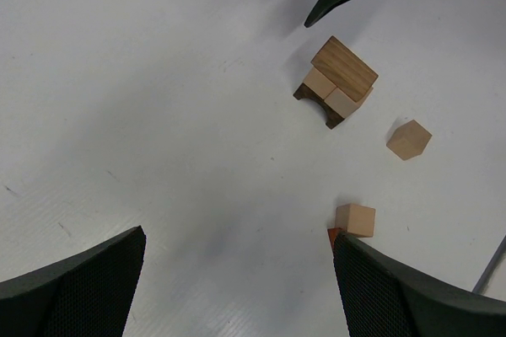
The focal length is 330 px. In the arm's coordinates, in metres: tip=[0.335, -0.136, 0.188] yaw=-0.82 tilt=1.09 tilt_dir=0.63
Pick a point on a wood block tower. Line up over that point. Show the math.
Wood block tower: pixel (340, 80)
Going straight down, the gripper lands at: (206, 249)
Gap right in the image ≈ 0.114 m
Gap up in the image ≈ 0.156 m
Image right, in the arm's axes = (cos(yaw), sin(yaw)) = (cos(-0.82), sin(-0.82)) = (0.682, -0.731)
Image up, in the arm's axes = (-sin(yaw), cos(yaw)) = (0.731, 0.682)
Move = gap right * image right + gap up * image up = 0.114 * (0.682, -0.731) + 0.156 * (0.731, 0.682) = (0.192, 0.023) m
Target = tip + move = (0.335, -0.136) + (0.192, 0.023) = (0.527, -0.113) m
Distance to move = sqrt(0.192^2 + 0.023^2) = 0.193 m
Lined up before the move (within 0.02 m)? 0.193 >= 0.02, so no
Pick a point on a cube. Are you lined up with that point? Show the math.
Cube: pixel (355, 219)
Going straight down, the gripper lands at: (206, 249)
Gap right in the image ≈ 0.147 m
Gap up in the image ≈ 0.031 m
Image right, in the arm's axes = (cos(yaw), sin(yaw)) = (cos(-0.82), sin(-0.82)) = (0.682, -0.731)
Image up, in the arm's axes = (-sin(yaw), cos(yaw)) = (0.731, 0.682)
Move = gap right * image right + gap up * image up = 0.147 * (0.682, -0.731) + 0.031 * (0.731, 0.682) = (0.123, -0.086) m
Target = tip + move = (0.335, -0.136) + (0.123, -0.086) = (0.458, -0.222) m
Distance to move = sqrt(0.123^2 + (-0.086)^2) = 0.150 m
Lined up (within 0.02 m)? 0.150 >= 0.02, so no
